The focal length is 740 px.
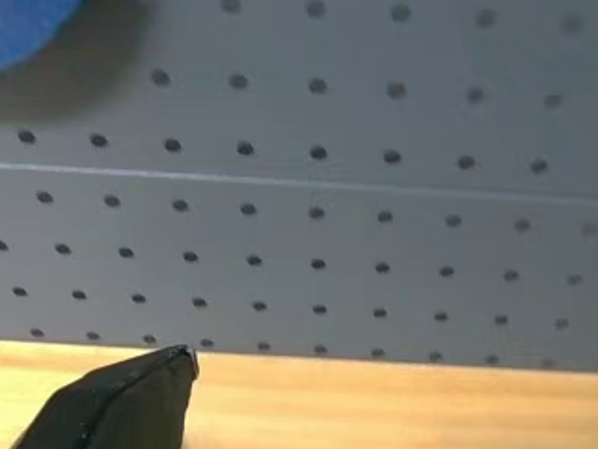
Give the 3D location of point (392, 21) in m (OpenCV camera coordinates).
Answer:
(0.027, -0.058, 0.216)

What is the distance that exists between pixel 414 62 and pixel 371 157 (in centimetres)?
3.7

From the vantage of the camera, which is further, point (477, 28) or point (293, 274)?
point (293, 274)

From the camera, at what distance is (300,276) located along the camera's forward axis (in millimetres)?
283

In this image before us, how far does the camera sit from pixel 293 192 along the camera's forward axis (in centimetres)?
25.9

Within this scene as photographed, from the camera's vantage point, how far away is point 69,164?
26.2 cm

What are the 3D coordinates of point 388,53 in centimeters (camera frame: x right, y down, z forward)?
(2.7, -5.0, 22.2)

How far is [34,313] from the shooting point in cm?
31.6

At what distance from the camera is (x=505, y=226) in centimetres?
25.7

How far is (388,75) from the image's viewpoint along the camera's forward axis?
0.743ft

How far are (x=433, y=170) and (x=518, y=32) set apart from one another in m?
0.053

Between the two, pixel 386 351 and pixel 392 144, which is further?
pixel 386 351

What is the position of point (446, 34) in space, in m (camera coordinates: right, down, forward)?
(0.043, -0.055, 0.216)

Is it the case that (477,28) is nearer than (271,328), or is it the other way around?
(477,28)

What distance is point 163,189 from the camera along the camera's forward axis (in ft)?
0.868

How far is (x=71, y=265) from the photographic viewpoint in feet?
0.965

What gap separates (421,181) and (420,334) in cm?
7.6

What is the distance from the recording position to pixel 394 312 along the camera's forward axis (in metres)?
0.290

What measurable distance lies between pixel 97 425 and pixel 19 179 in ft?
0.691

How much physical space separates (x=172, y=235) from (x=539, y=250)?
13.4 cm

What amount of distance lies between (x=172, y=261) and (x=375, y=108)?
0.102 m
